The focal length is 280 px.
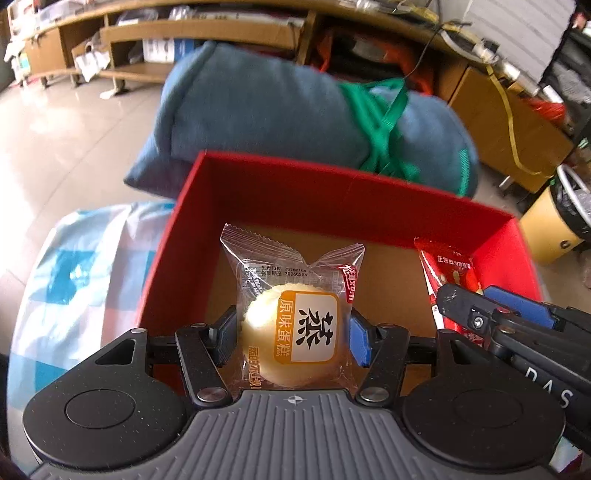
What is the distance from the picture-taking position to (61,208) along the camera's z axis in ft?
1.687

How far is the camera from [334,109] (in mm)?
242

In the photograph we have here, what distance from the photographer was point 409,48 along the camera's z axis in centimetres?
55.1

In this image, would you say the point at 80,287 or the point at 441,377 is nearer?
the point at 441,377

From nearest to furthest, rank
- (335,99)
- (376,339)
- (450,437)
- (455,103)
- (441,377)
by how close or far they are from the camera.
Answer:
1. (450,437)
2. (441,377)
3. (376,339)
4. (335,99)
5. (455,103)

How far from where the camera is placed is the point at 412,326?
208 millimetres

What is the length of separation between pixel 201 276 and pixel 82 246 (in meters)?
0.133

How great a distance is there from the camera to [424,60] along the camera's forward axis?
2.043 feet

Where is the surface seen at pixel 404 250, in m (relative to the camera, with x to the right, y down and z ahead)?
(0.102, 0.001, 0.244)

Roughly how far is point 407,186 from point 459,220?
0.068 meters

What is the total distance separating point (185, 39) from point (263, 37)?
31.2 centimetres

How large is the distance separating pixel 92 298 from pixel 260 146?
18.7 centimetres

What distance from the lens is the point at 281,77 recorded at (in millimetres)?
236

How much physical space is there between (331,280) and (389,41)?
743 mm

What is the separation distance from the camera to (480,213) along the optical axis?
204mm

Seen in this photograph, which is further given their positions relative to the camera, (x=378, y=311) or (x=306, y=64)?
(x=306, y=64)

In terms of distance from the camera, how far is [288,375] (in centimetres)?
11.3

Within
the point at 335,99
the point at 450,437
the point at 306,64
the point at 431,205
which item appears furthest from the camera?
the point at 306,64

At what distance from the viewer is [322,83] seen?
26.3cm

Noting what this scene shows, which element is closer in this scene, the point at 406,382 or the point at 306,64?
the point at 406,382

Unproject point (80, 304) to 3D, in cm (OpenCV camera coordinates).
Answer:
(-18.1, 4.6, 17.8)

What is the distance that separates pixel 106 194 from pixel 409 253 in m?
0.666

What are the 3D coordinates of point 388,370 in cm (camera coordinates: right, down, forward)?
(2.6, 3.4, 6.9)
